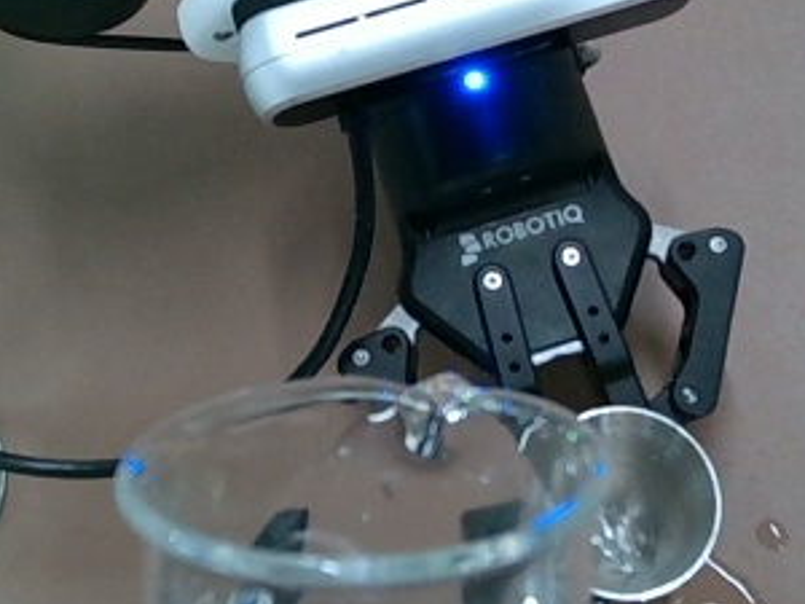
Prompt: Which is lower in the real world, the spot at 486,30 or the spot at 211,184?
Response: the spot at 211,184

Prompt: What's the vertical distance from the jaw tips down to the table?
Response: 22 cm

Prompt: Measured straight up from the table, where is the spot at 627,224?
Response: 12 cm

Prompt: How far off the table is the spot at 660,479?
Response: 10 cm

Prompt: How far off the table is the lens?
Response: 38 cm

